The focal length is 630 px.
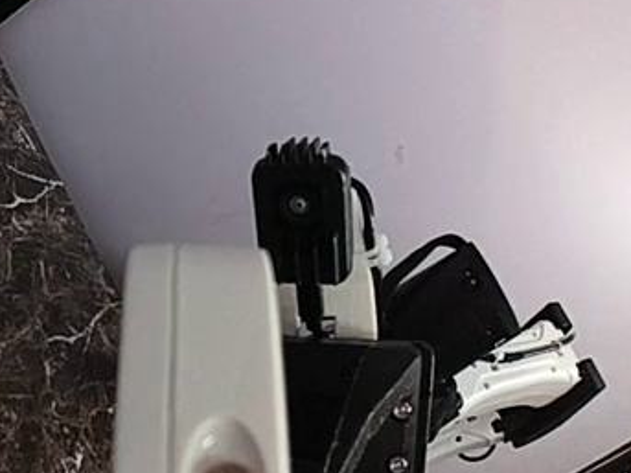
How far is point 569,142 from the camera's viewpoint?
0.769m

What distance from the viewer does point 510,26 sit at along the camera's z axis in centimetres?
77.1

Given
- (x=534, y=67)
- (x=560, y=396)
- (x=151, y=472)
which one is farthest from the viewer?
(x=534, y=67)

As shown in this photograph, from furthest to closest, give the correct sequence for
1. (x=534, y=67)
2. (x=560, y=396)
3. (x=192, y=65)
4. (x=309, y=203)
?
(x=192, y=65) → (x=534, y=67) → (x=560, y=396) → (x=309, y=203)

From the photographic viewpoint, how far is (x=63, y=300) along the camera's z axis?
0.633m

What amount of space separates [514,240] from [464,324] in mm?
505

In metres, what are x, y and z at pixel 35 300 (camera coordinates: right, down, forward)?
(-0.276, 0.067, 0.584)

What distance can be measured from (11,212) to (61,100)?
29.6 centimetres

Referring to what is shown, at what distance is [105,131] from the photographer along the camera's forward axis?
84.6cm

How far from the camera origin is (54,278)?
2.104ft

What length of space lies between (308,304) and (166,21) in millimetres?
697

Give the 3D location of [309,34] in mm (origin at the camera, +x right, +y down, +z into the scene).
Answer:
(-2, -265, 805)

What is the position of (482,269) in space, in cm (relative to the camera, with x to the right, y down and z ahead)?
(8.5, 1.7, 31.5)

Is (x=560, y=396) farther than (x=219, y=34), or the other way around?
(x=219, y=34)

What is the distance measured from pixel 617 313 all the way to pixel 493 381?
0.422 metres

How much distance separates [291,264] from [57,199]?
0.585m

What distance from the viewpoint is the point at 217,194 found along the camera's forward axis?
0.830 meters

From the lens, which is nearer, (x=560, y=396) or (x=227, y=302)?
(x=227, y=302)

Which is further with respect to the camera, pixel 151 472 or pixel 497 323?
pixel 497 323

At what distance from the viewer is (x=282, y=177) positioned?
0.235 meters

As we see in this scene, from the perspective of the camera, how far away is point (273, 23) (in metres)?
0.811

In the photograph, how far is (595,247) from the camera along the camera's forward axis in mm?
770
